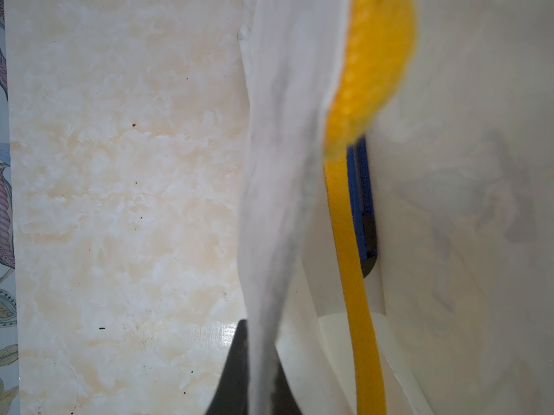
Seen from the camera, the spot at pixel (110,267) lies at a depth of 263 mm.
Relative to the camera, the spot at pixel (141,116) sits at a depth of 252 mm.
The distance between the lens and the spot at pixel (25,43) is 244 mm.
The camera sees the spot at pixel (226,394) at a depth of 61 mm.
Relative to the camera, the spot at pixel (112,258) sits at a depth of 263 mm.
